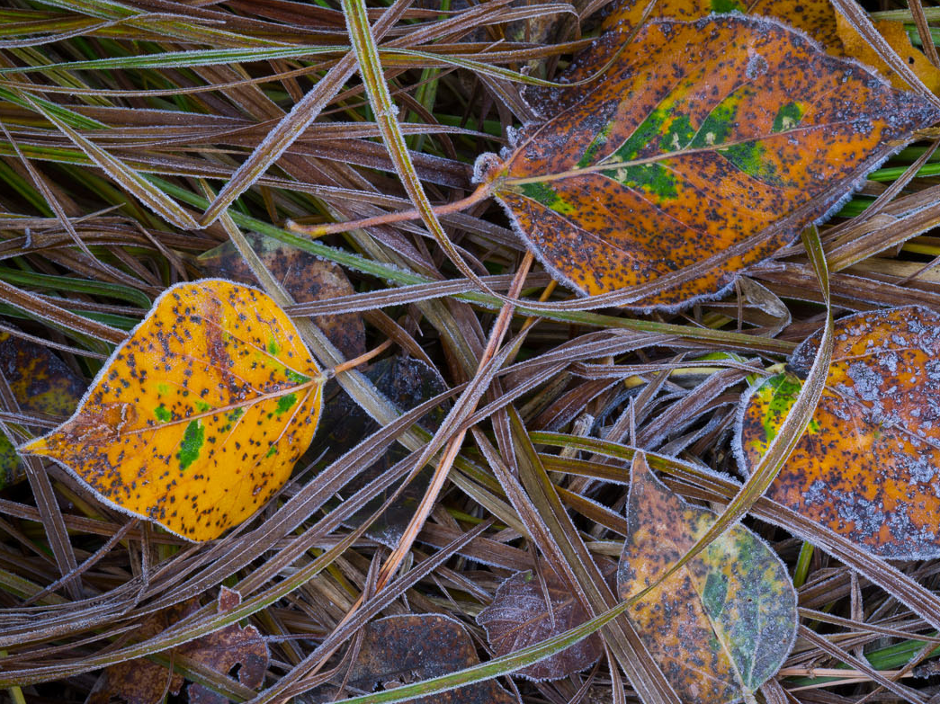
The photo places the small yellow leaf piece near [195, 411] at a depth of 17.9 centimeters.
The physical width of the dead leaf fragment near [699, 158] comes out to 5.1 centimeters.
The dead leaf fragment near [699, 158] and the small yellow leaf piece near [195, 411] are 10.4 centimeters apart.
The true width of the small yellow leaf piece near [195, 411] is 3.9 centimeters.
